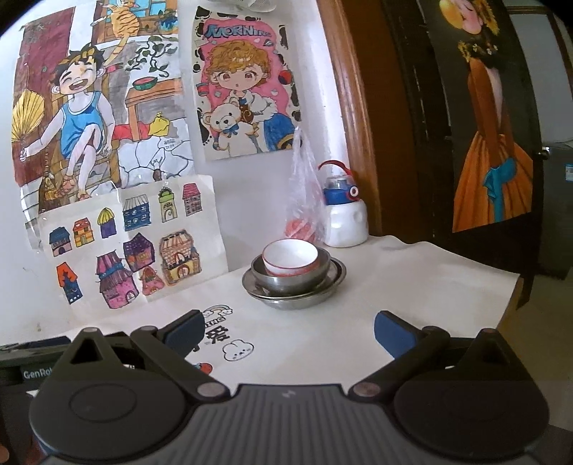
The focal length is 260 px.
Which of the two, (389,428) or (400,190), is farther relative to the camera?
(400,190)

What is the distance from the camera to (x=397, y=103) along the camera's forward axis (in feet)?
1.961

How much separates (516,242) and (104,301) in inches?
57.67

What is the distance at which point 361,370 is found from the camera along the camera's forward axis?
0.823ft

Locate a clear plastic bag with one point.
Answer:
[304,193]

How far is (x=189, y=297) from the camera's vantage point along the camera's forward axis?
0.479 metres

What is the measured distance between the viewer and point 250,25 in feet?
1.532

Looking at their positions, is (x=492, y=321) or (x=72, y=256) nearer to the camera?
(x=492, y=321)

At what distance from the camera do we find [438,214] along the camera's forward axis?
2.435ft

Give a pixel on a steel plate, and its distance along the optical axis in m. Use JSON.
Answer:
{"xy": [322, 290], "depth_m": 0.370}

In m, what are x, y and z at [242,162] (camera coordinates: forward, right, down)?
(0.547, -0.101, -0.185)

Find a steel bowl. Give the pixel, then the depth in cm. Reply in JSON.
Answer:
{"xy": [276, 283], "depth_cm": 37.9}

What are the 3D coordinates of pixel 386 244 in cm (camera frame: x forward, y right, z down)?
(55.4, 21.2, -0.8)

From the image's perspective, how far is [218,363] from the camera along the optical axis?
11.67 inches

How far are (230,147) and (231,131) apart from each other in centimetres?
3.6

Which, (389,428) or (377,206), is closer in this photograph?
(389,428)

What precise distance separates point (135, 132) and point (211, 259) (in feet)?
1.003

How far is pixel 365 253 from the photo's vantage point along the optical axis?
537 mm

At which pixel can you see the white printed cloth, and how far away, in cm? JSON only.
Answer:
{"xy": [411, 286], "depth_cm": 38.5}

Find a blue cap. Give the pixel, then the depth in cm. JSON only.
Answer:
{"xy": [338, 195], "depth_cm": 55.5}

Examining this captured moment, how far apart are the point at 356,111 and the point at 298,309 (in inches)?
18.44

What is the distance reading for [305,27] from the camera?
0.543 m
